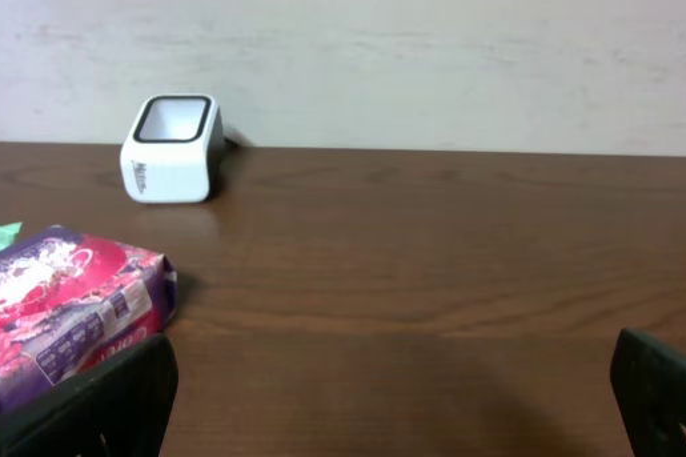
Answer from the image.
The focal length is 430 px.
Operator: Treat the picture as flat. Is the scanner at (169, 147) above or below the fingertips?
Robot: above
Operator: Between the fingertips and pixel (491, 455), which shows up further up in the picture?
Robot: the fingertips
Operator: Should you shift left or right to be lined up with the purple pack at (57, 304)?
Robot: left
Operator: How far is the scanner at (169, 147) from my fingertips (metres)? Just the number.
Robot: 0.433
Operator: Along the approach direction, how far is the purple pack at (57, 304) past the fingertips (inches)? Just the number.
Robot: 5.4
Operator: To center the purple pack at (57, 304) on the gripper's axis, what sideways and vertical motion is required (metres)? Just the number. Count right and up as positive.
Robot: (-0.198, -0.084)
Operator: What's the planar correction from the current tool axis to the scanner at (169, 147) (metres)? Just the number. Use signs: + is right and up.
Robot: (-0.230, -0.050)
